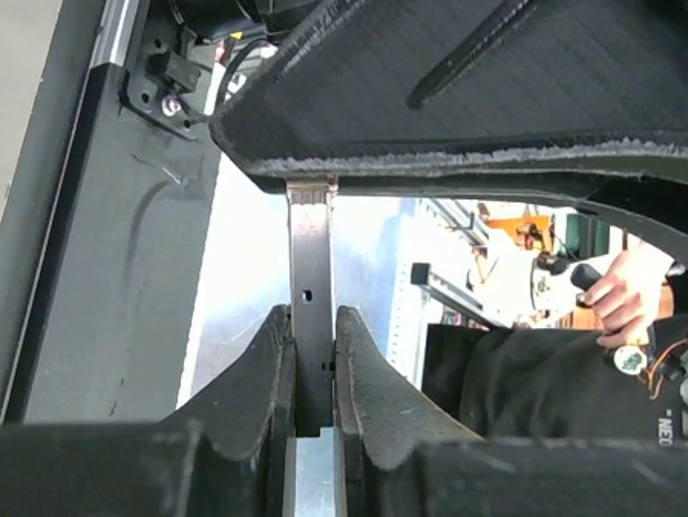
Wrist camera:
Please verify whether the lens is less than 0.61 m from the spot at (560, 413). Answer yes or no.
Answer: No
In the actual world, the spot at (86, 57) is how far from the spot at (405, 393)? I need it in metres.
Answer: 0.345 m
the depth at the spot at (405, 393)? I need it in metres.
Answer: 0.092 m
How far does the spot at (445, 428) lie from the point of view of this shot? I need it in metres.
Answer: 0.078 m
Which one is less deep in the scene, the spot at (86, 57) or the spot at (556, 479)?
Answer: The spot at (556, 479)
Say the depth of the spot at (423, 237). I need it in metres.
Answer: 0.845 m
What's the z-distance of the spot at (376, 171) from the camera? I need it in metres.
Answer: 0.106 m
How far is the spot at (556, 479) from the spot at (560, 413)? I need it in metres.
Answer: 1.009 m
